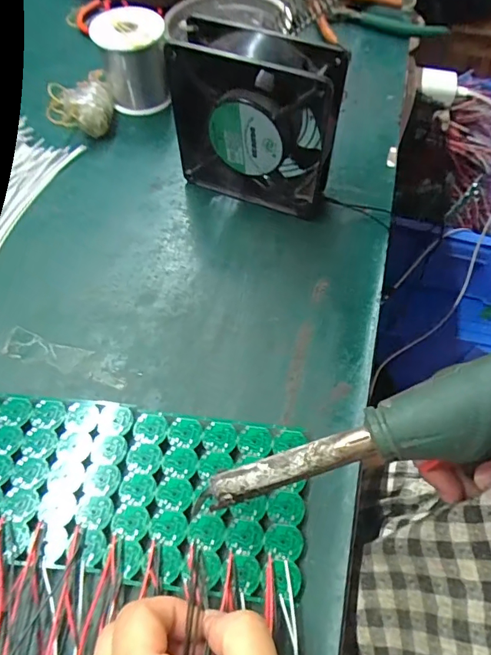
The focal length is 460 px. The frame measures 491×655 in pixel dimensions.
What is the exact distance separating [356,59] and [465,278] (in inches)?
20.24

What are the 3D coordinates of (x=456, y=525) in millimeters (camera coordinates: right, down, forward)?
(108, 102, 233)

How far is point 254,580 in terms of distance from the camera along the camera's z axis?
0.803 ft

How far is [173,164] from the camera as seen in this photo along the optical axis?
0.420 meters

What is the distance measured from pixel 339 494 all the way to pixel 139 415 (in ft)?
0.437

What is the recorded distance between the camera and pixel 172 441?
0.281 m

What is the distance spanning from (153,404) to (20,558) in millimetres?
111

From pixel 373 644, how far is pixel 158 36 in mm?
490

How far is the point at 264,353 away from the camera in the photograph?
32.3 centimetres

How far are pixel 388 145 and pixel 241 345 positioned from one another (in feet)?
0.838

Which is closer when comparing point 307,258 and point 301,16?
point 307,258

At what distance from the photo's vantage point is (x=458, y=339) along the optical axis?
90.7 centimetres

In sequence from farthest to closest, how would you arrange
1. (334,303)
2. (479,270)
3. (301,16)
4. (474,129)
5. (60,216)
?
(474,129)
(479,270)
(301,16)
(60,216)
(334,303)

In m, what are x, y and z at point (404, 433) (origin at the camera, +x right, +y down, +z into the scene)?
(0.070, 0.047, 0.201)

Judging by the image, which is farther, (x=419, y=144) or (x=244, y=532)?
(x=419, y=144)

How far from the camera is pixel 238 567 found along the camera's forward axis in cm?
24.8

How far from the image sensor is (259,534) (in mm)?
255

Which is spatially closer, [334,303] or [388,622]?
[388,622]

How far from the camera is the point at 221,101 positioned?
1.073 feet

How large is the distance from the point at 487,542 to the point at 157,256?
0.945 feet

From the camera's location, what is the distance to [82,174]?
414 millimetres

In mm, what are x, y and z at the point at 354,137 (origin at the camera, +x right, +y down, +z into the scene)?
(103, -179, 437)

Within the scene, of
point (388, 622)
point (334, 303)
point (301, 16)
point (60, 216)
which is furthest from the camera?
point (301, 16)
